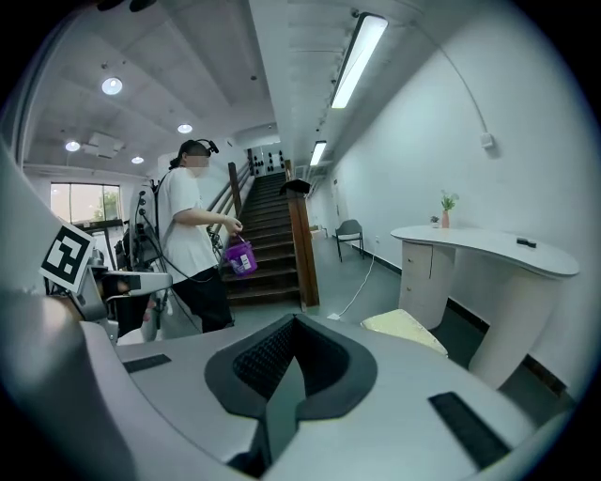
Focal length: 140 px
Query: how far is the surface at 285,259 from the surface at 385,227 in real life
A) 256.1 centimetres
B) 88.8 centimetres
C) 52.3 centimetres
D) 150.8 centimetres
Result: D)
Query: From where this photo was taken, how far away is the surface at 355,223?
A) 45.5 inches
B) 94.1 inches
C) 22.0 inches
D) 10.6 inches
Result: B)
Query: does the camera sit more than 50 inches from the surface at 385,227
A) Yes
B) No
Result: A)
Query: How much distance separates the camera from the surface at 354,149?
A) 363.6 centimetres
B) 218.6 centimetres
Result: B)
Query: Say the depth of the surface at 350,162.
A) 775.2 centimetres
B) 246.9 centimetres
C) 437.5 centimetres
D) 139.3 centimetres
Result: B)
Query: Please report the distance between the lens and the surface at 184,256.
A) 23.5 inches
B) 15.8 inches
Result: A)
